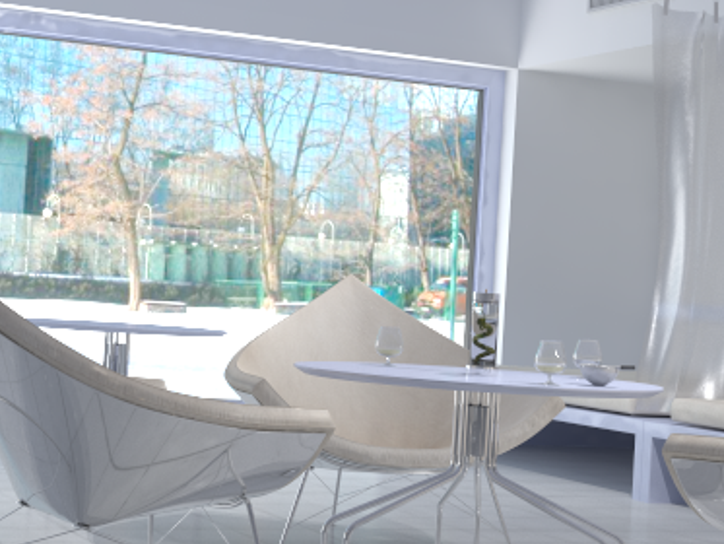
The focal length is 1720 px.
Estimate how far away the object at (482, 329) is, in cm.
391.0
